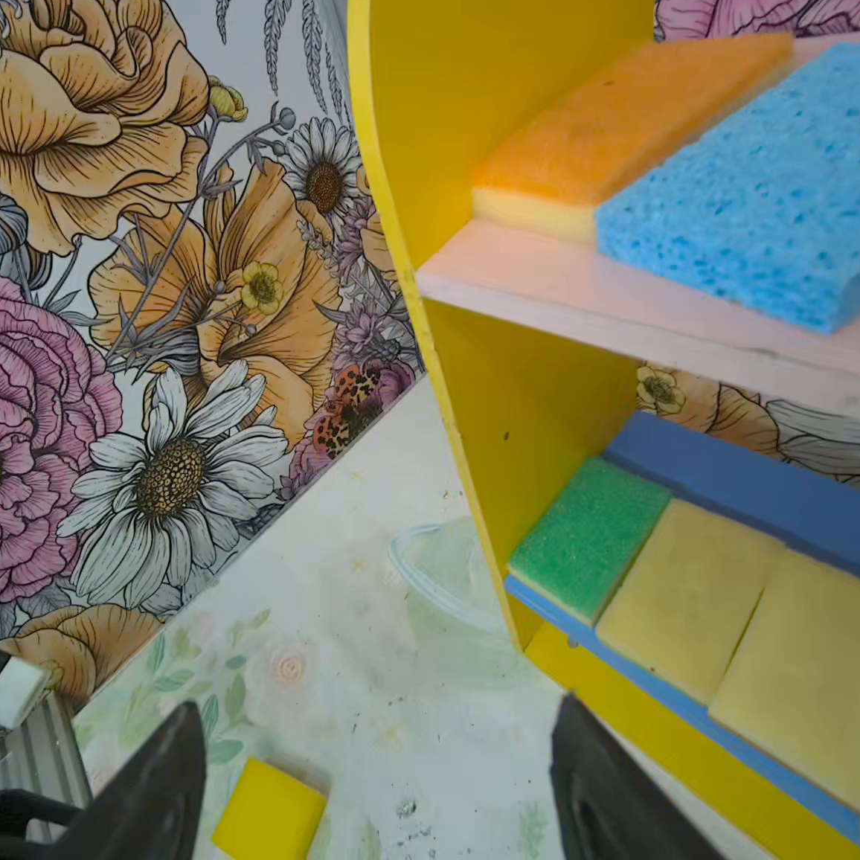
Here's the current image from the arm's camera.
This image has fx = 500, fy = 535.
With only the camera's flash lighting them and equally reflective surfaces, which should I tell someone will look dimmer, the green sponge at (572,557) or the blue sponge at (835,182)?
The green sponge
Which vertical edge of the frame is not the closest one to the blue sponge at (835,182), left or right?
Left
